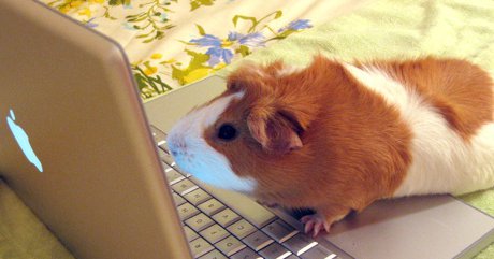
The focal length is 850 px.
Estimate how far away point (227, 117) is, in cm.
48.2
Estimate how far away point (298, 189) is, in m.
0.478
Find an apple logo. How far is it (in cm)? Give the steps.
Location: (23, 141)
Opposite edges: (10, 111), (41, 171)
Apparent size = √((41 - 10)² + (171 - 111)²) = 68 px
True size ≈ 3.7 cm
Distance from the camera = focal length · true size / apparent size = 850 · 3.7 / 68 = 46.2 cm
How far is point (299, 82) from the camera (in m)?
0.477
